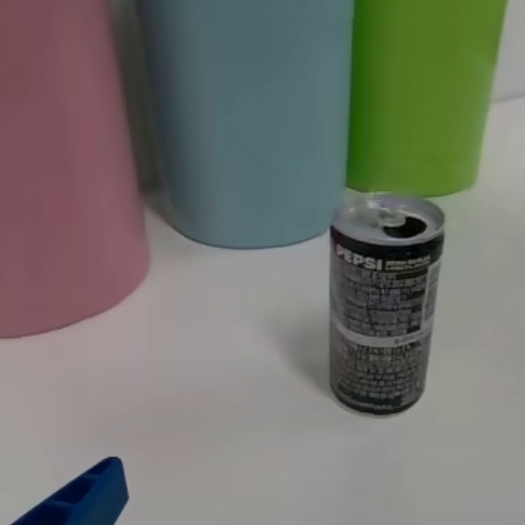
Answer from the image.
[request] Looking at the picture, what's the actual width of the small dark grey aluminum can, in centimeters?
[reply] 5.0 centimeters
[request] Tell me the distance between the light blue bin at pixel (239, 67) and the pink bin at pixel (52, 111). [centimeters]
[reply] 12.0 centimeters
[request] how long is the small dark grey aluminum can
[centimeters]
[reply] 11.1 centimeters
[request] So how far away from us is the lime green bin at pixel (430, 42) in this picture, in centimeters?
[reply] 45.2 centimeters
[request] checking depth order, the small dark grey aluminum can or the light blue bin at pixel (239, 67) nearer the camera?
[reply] the small dark grey aluminum can
